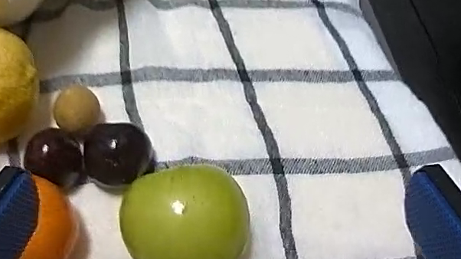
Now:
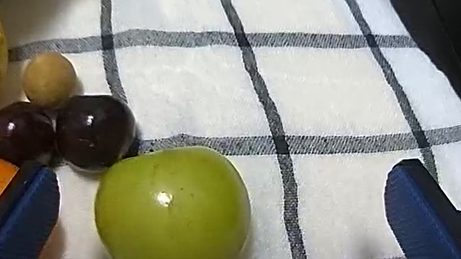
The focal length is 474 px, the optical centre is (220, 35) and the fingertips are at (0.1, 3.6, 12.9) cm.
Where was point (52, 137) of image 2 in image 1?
[80, 158]
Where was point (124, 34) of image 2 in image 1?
[140, 70]
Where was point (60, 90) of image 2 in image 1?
[86, 118]
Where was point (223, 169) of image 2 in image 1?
[227, 184]
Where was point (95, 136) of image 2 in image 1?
[118, 157]
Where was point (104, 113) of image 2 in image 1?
[125, 137]
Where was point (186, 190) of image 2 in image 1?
[197, 199]
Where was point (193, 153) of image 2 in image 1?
[202, 170]
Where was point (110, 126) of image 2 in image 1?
[131, 149]
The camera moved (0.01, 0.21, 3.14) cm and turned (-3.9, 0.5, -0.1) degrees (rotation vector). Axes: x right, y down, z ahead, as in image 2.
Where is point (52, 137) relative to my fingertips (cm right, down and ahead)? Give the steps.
Same point in image 1: (80, 158)
Lens distortion: too large to triangulate
Depth by eye ≈ 16.6 cm
Right of the camera ≈ -6.3 cm
Down from the camera ≈ 3.8 cm
From the fingertips = (right, down, depth) − fingertips = (-6.3, 3.8, 16.6) − (0.1, 3.6, 12.9) = (-6.4, 0.2, 3.7) cm
Between the fingers? no
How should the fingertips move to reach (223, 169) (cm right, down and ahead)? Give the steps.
Same point in image 1: (227, 184)
Lens distortion: too large to triangulate
Depth by eye ≈ 13.6 cm
Right of the camera ≈ 0.1 cm
Down from the camera ≈ 4.0 cm
From the fingertips = (right, down, depth) − fingertips = (0.1, 4.0, 13.6) − (0.1, 3.6, 12.9) = (0.0, 0.4, 0.7) cm
Between the fingers? maybe
